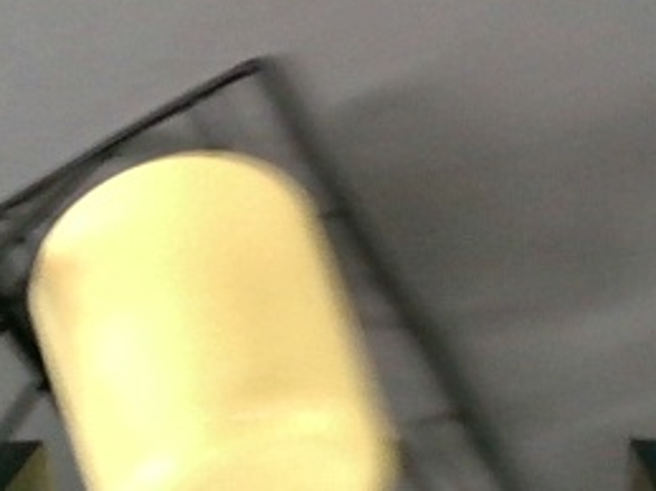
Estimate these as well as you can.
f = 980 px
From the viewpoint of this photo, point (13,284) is 36.3 cm away.
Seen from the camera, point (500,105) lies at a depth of 32.1 cm.
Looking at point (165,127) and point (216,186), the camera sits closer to point (216,186).
